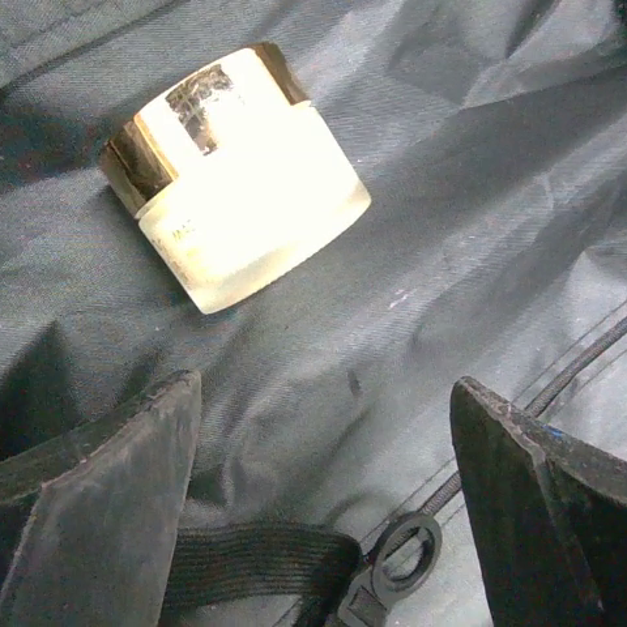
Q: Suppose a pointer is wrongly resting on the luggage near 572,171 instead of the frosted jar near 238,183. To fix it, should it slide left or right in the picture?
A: left
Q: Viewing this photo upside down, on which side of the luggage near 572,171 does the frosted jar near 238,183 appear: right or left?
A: right
